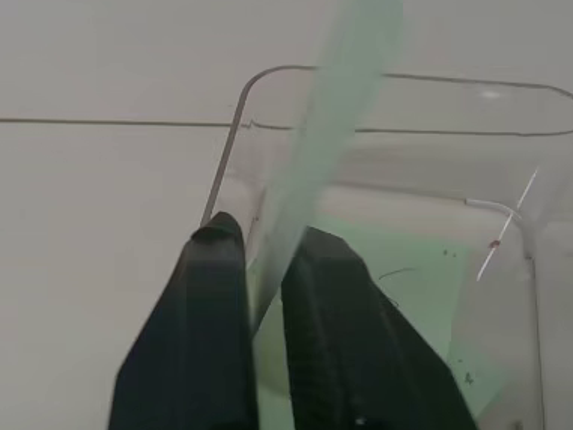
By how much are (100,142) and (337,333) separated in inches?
8.19

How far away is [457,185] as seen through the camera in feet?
0.780

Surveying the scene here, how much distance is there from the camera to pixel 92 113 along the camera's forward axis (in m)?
0.264

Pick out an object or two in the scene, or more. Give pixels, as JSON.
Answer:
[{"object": "pale mint-green square paper note", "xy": [340, 93]}]

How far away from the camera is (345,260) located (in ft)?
0.264

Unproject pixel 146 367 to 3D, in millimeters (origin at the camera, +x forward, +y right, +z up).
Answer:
(65, -15, -17)

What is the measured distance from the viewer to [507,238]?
223 millimetres

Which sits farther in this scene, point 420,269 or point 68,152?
point 68,152

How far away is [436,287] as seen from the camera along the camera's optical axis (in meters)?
0.212

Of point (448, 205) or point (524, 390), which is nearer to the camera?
point (524, 390)

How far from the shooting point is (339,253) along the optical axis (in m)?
0.082

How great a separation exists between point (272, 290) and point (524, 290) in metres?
0.155

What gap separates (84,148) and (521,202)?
17.6cm

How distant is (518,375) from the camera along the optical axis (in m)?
0.193

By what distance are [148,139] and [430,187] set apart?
4.62 inches

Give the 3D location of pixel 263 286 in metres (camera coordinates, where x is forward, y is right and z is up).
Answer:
(0.079, -0.003, -0.010)

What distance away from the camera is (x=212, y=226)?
86 mm
